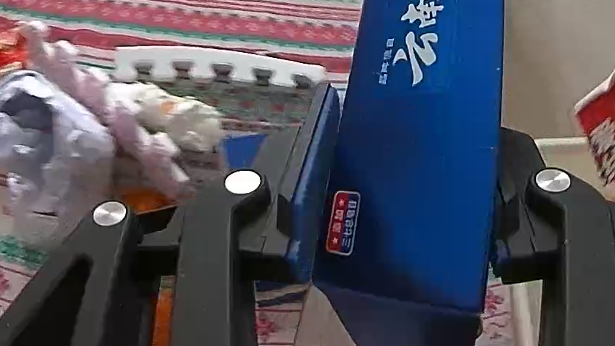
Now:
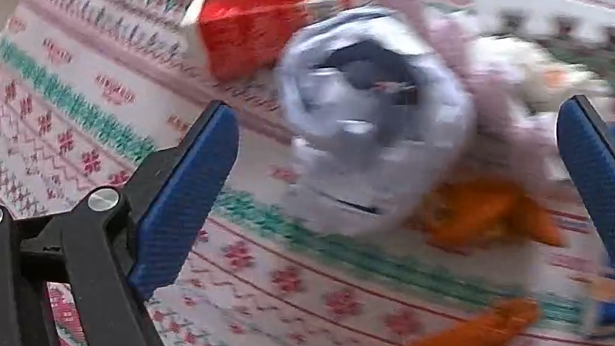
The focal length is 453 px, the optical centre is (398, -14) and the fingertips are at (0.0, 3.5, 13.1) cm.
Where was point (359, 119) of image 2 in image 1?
[24, 144]
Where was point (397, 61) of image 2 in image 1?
[42, 103]
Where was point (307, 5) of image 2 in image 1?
out of view
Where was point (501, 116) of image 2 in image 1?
[130, 140]
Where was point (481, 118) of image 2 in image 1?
[118, 144]
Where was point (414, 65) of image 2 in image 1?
[49, 104]
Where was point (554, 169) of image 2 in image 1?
[177, 175]
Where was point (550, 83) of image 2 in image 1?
[167, 112]
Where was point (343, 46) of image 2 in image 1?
[9, 98]
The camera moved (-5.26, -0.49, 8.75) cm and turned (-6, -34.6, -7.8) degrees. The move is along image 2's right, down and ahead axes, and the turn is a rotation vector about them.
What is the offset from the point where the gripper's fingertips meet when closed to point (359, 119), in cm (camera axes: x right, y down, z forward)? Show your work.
Same point in image 1: (24, 144)
Lens distortion: too large to triangulate
Estimated depth: about 13.3 cm
Right of the camera = (x - centre x) * depth / focal length = (359 - 398) * 13.3 / 453 = -1.1 cm
Down from the camera = (y - centre y) * depth / focal length = (119 - (-14)) * 13.3 / 453 = 3.9 cm
Offset = (right, down, depth) - fingertips = (-1.1, 3.9, 13.3) - (0.0, 3.5, 13.1) = (-1.1, 0.4, 0.2) cm
Between the fingers? yes
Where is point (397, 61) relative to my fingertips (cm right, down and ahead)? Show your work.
Same point in image 1: (42, 103)
Lens distortion: too large to triangulate
Estimated depth: about 13.8 cm
Right of the camera = (x - centre x) * depth / focal length = (397 - 398) * 13.8 / 453 = 0.0 cm
Down from the camera = (y - centre y) * depth / focal length = (61 - (-14)) * 13.8 / 453 = 2.3 cm
Offset = (right, down, depth) - fingertips = (0.0, 2.3, 13.8) - (0.0, 3.5, 13.1) = (0.0, -1.2, 0.7) cm
Between the fingers? maybe
